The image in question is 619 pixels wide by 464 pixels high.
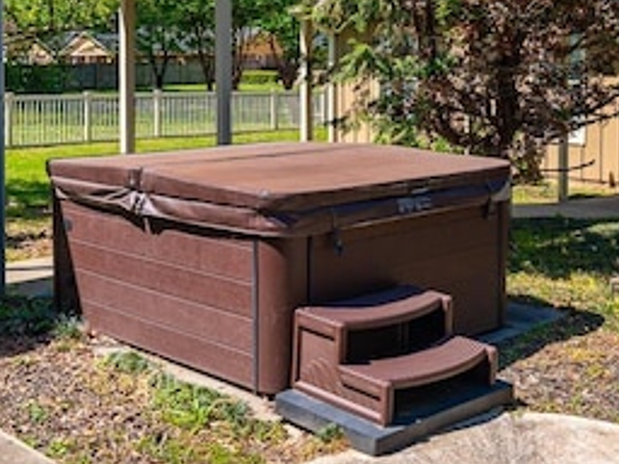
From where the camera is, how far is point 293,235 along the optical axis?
4491 mm

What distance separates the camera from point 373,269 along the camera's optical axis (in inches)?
194

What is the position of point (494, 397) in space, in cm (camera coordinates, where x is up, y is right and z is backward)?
(-77, 87, -466)

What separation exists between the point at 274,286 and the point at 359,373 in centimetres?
57

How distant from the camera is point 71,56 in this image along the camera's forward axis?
143ft

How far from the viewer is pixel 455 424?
4.45 meters

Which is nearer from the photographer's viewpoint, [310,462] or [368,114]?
[310,462]

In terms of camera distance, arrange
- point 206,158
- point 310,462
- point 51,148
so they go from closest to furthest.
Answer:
point 310,462 < point 206,158 < point 51,148

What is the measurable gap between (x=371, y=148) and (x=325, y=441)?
8.87 ft

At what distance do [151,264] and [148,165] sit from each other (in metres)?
0.55

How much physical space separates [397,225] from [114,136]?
1626cm

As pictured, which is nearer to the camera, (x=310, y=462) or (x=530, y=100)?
(x=310, y=462)

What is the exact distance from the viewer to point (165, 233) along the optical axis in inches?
203

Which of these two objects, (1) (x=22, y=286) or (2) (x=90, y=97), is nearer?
(1) (x=22, y=286)

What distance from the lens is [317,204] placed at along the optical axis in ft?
15.0

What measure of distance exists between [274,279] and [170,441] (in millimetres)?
835

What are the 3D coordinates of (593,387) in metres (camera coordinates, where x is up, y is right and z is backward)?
(-0.78, 1.43, -4.97)

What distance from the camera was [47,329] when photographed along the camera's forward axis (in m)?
6.00

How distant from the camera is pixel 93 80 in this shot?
3770 cm

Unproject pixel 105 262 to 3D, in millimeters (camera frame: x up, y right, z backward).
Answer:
(-167, -1137, -5697)

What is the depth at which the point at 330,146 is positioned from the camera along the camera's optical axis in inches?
265

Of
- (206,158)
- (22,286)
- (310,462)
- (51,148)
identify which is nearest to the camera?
(310,462)

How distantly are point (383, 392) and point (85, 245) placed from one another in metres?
2.36
